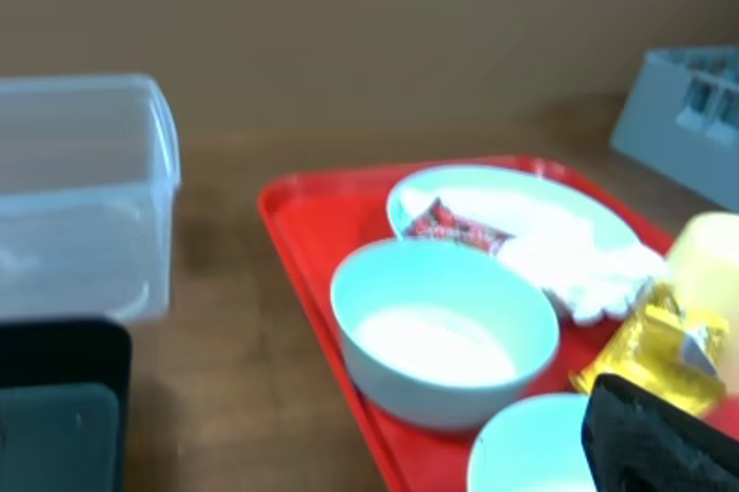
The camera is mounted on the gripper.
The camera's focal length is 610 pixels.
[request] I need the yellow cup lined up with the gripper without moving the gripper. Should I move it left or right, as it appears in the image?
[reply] left
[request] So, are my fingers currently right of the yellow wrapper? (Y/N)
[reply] N
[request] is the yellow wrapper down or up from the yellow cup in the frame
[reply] down
